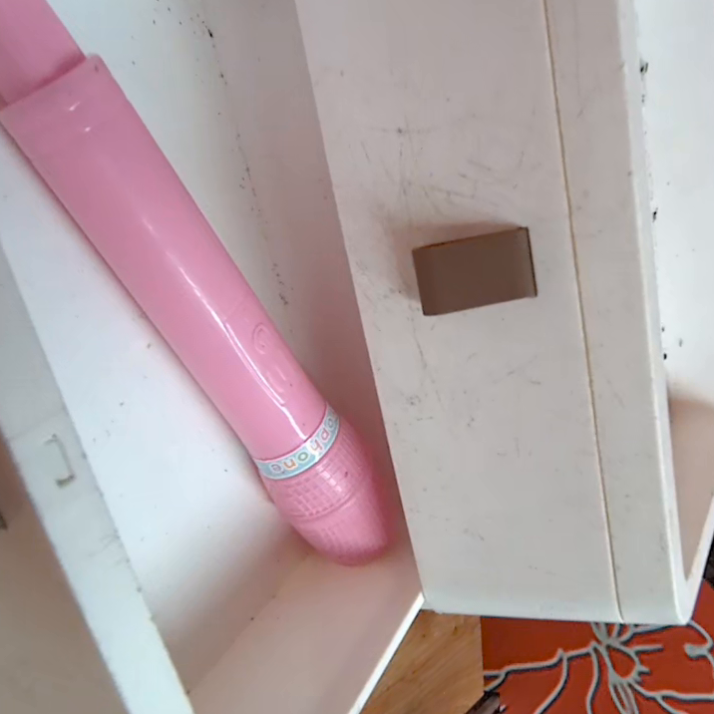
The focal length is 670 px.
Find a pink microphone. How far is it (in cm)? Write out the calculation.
Position in the image: (155, 238)
Edge pixels: (112, 273), (199, 210)
Size in pixels = √((199 − 112)² + (273 − 210)²) = 107 px
Actual size ≈ 3.3 cm
Depth = focal length × actual size ÷ size in pixels = 670 × 3.3 ÷ 107 = 20.7 cm
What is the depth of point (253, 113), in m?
0.267
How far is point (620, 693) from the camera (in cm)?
78.3
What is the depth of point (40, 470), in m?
0.129
